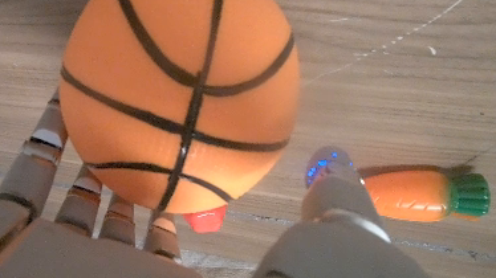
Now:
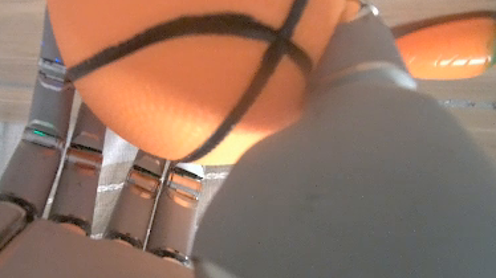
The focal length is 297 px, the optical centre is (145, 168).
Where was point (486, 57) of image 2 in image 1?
[441, 205]
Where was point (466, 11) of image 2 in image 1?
[415, 164]
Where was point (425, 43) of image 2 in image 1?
[386, 186]
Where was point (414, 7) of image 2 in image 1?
[370, 155]
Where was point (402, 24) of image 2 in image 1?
[363, 168]
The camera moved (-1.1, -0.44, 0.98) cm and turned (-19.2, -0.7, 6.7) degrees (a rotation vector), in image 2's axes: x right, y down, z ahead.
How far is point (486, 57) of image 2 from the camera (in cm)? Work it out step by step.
Match in image 1: (441, 205)
Lens distortion: small, but non-square pixels can throw off triangulation
Estimated depth ≈ 22.6 cm
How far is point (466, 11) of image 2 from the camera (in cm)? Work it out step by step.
Match in image 1: (415, 164)
Lens distortion: small, but non-square pixels can throw off triangulation
Estimated depth ≈ 21.2 cm
